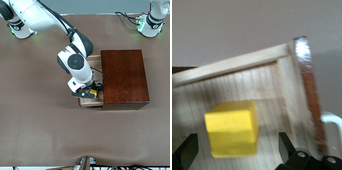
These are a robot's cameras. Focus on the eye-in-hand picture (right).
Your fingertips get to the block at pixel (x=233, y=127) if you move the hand 0 cm left, 2 cm up and 3 cm back.
